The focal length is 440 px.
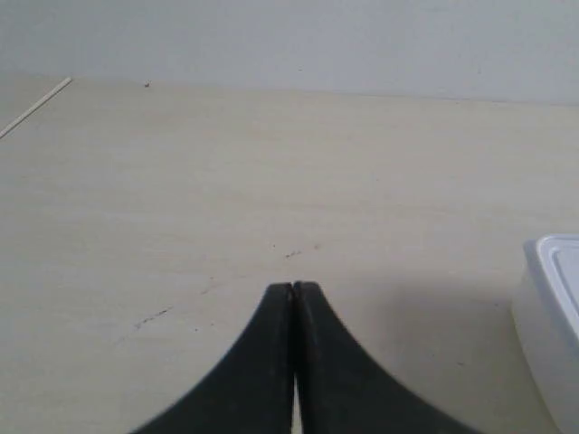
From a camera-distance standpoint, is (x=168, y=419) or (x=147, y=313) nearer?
(x=168, y=419)

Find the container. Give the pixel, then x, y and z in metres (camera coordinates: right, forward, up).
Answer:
(552,316), at (0.154, 0.262, -0.070)

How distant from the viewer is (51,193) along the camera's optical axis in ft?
1.458

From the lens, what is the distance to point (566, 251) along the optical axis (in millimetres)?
291

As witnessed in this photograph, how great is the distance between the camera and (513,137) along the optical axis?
0.569 m

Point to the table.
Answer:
(227, 181)

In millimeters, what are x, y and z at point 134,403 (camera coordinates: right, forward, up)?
(-93, 272, -125)

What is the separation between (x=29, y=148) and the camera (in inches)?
20.23

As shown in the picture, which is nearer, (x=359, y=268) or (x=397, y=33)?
(x=359, y=268)

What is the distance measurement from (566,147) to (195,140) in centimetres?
45.4

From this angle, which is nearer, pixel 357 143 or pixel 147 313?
pixel 147 313

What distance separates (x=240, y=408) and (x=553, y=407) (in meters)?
0.290

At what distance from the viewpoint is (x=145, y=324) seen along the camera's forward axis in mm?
319

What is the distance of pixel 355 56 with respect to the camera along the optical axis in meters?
0.639

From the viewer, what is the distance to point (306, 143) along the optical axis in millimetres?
545

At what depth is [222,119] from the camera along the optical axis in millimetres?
591

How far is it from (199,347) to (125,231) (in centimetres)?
14.9

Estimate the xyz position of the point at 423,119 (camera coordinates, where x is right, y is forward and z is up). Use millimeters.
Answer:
(184, 606, 105)

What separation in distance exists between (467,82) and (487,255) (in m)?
0.353
